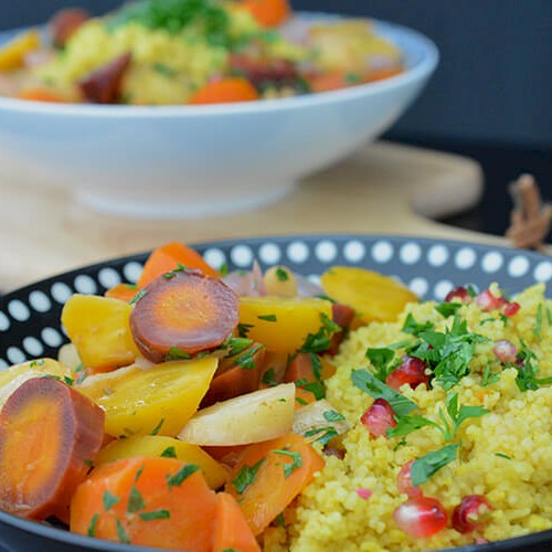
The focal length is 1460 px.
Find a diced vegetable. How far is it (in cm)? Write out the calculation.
Pixel: (150, 395)
Endpoints: (99, 405), (209, 383)
Apparent size = √((209 - 99)² + (405 - 383)²) = 112 px
Actual size ≈ 2.5 cm
Distance from the camera = focal length × actual size / apparent size = 1460 × 2.5 / 112 = 32.6 cm
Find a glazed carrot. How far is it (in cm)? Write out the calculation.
Pixel: (183, 315)
Endpoints: (133, 331), (236, 297)
Apparent size = √((236 - 133)² + (331 - 297)²) = 108 px
Actual size ≈ 2.6 cm
Distance from the camera = focal length × actual size / apparent size = 1460 × 2.6 / 108 = 35.1 cm
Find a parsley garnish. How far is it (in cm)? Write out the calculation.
Pixel: (382, 392)
Endpoints: (351, 372), (413, 410)
Apparent size = √((413 - 351)² + (410 - 372)²) = 73 px
Actual size ≈ 1.7 cm
Distance from the camera = focal length × actual size / apparent size = 1460 × 1.7 / 73 = 34.0 cm
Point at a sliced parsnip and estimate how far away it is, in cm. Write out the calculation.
Pixel: (243, 418)
Endpoints: (178, 437), (294, 404)
Apparent size = √((294 - 178)² + (437 - 404)²) = 121 px
Actual size ≈ 2.7 cm
Distance from the camera = focal length × actual size / apparent size = 1460 × 2.7 / 121 = 32.6 cm
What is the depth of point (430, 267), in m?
0.438
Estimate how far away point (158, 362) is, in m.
0.344
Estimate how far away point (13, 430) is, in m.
0.322
